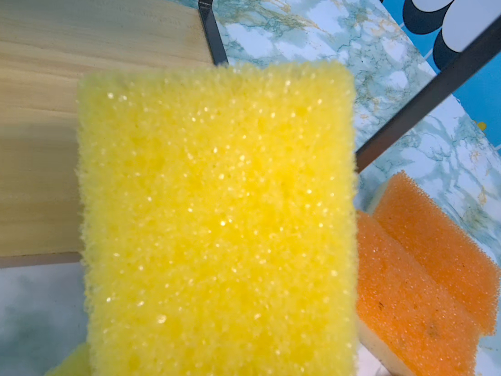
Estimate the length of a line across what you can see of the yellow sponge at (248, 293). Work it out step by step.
Real size ≈ 6.6 cm
Edges: (86, 295), (355, 292)
Apparent size = sqrt((355 - 86)^2 + (295 - 292)^2) = 269 px
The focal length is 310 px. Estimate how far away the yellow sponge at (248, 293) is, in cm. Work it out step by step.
Distance from the camera = focal length * real size / apparent size = 310 * 6.6 / 269 = 7.6 cm
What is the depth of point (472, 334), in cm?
20.6
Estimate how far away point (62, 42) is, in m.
0.188
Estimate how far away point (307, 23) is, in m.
0.347
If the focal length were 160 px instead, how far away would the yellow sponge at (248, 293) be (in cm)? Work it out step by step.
Distance from the camera = focal length * real size / apparent size = 160 * 6.6 / 269 = 3.9 cm
